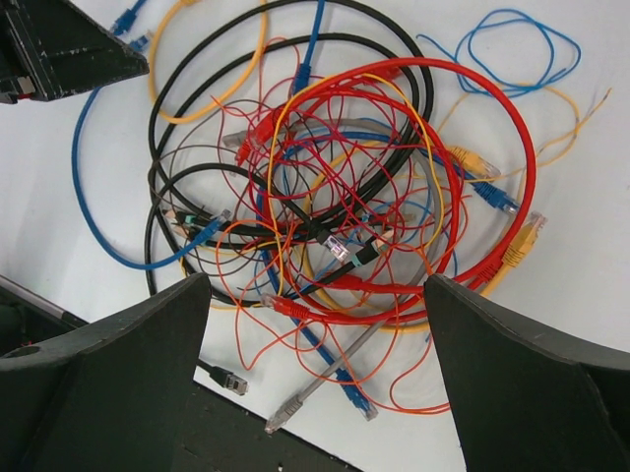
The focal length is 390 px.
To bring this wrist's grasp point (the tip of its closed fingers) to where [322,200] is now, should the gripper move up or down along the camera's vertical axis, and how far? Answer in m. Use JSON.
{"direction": "up", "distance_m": 0.052}

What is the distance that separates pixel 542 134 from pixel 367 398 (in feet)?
0.837

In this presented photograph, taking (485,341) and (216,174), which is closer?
(485,341)

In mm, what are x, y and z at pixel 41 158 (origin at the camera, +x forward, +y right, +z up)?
(474, -346, 99)

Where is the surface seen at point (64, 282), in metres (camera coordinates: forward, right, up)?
(0.446, -0.299, -0.052)

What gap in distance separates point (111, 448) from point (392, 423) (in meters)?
0.284

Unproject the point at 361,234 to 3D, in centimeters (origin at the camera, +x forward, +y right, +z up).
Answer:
(33.0, 3.6, 0.3)

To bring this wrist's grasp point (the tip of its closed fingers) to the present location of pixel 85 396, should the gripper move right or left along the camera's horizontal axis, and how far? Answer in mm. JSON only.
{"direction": "left", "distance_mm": 43}

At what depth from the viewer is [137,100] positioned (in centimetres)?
43.4

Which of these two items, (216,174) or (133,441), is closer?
(133,441)

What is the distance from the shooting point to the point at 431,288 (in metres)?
0.142

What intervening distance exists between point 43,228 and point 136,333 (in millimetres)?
475

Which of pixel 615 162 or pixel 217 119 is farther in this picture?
pixel 217 119

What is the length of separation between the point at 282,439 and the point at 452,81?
351mm

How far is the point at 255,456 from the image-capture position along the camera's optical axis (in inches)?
13.85

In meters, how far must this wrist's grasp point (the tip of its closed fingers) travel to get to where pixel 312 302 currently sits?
0.192

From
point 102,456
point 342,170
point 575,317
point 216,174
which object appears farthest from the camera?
point 216,174

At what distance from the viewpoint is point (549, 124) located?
30.2 centimetres

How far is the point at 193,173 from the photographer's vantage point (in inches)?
15.83

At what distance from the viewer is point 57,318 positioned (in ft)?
1.443

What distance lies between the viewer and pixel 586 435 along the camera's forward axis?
0.061 m

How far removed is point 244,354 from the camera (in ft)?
1.202

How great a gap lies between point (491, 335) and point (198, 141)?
0.376 meters

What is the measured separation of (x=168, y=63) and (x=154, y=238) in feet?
0.644

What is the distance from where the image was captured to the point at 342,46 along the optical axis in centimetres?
36.2

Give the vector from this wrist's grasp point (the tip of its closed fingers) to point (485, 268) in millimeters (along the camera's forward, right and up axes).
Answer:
(140, 127, -6)

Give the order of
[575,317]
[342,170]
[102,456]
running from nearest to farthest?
[102,456] < [575,317] < [342,170]
